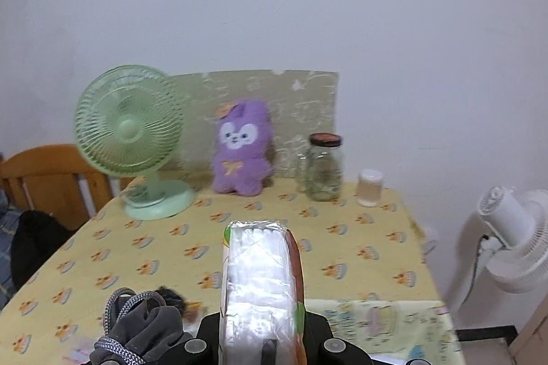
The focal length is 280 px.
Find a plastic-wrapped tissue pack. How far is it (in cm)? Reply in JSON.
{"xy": [263, 306], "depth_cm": 7.6}
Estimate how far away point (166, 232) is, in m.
0.526
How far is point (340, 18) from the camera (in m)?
0.492
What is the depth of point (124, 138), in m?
0.429
